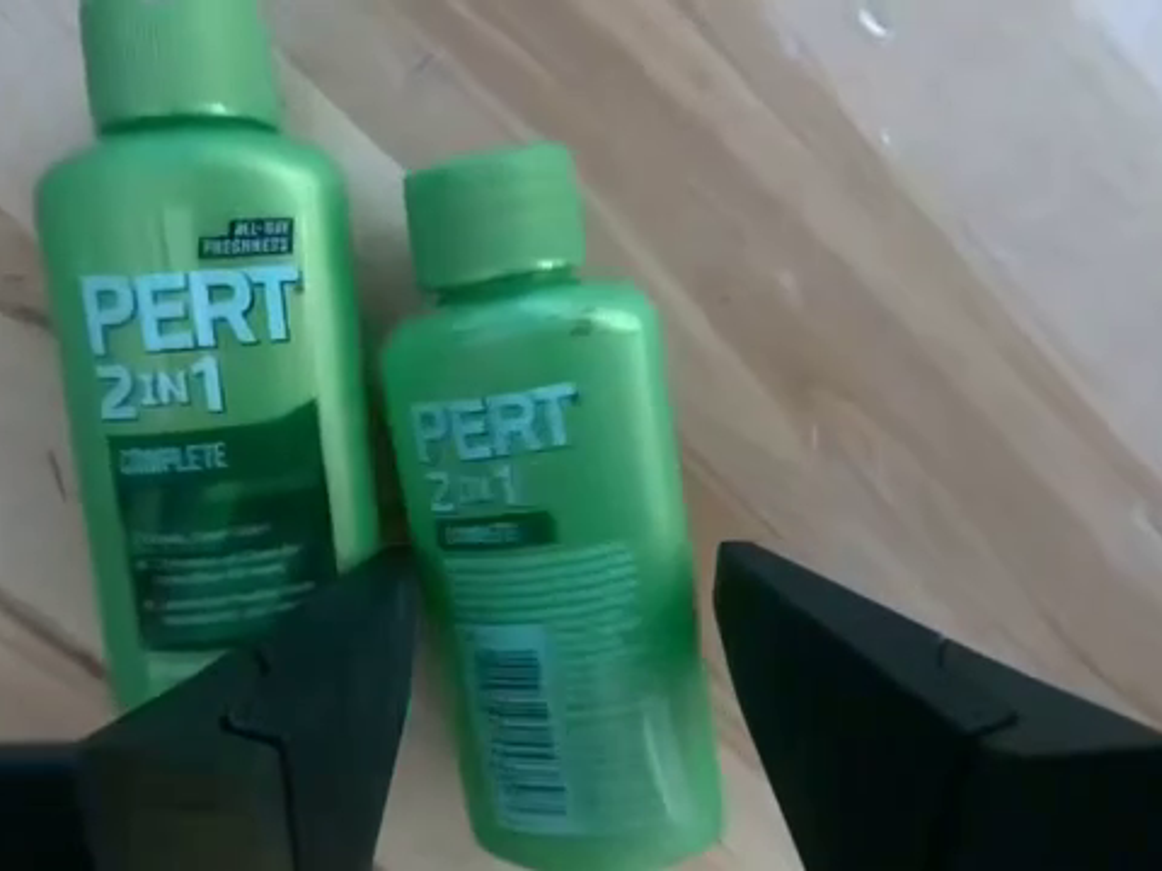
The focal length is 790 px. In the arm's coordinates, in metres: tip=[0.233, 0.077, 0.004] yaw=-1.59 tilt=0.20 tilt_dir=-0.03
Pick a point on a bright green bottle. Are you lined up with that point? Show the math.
Bright green bottle: at (528, 414)
Spot straight below the gripper: (579, 571)
Gap right in the image ≈ -0.007 m
Gap up in the image ≈ 0.023 m
Image right, in the arm's axes = (cos(yaw), sin(yaw)) = (cos(-1.59), sin(-1.59)) = (-0.019, -1.000)
Image up, in the arm's axes = (-sin(yaw), cos(yaw)) = (1.000, -0.019)
Move = gap right × image right + gap up × image up = -0.007 × (-0.019, -1.000) + 0.023 × (1.000, -0.019) = (0.023, 0.007) m
New position = tip + move = (0.233, 0.077) + (0.023, 0.007) = (0.256, 0.084) m
Length of the move = √(0.023² + 0.007²) = 0.024 m
Lined up (within 0.02 m)? 0.024 ≥ 0.02, so no
